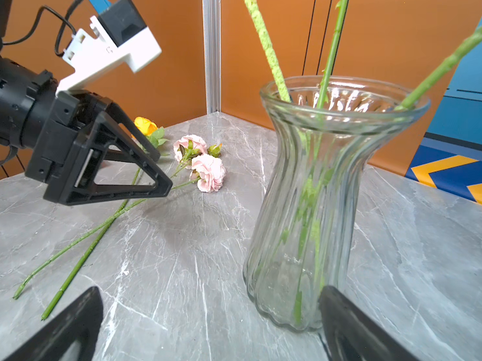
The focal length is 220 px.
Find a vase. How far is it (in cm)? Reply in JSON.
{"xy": [329, 140], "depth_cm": 12.6}
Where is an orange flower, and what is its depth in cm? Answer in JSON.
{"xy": [149, 127], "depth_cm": 60.1}
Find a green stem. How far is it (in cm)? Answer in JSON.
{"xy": [460, 52], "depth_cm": 10.2}
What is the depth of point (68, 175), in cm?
14.8
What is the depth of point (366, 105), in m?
0.166
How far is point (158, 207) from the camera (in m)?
0.390
